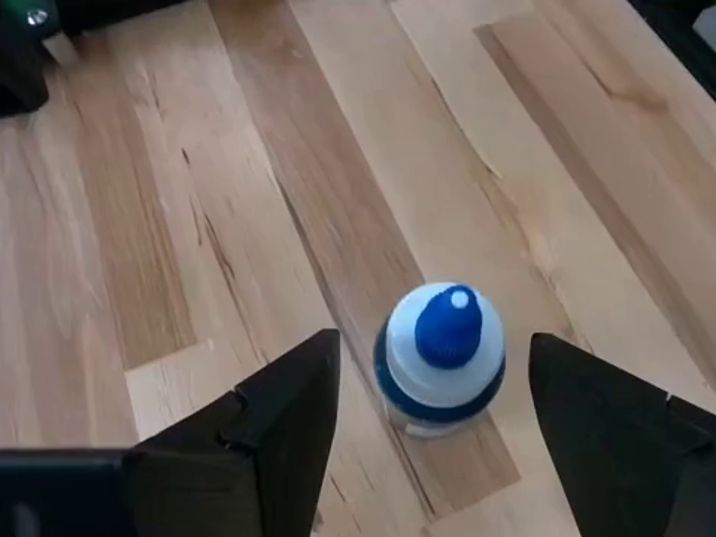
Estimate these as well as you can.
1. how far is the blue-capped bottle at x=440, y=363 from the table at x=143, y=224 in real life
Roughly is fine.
19 cm
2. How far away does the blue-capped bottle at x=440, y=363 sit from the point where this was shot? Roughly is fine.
10 cm
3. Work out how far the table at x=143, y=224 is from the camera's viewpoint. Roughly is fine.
24 cm
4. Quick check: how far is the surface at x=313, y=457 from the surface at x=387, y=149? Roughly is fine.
19 cm
